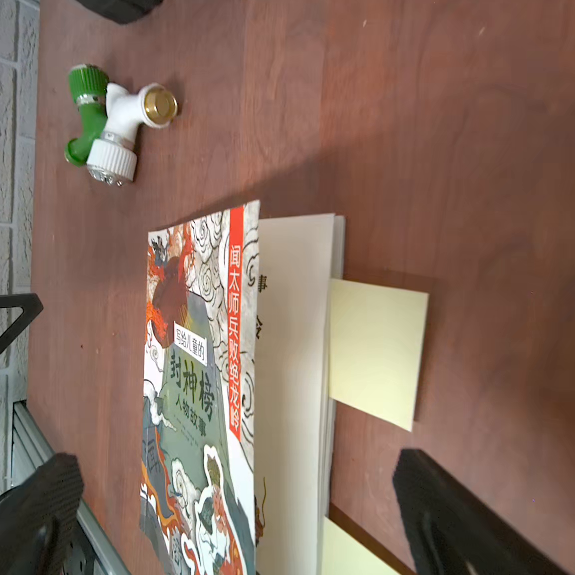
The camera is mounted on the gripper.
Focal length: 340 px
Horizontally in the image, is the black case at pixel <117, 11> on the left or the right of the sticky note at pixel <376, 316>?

Left

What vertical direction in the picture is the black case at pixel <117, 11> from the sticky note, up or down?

Up

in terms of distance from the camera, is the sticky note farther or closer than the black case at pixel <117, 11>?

Closer

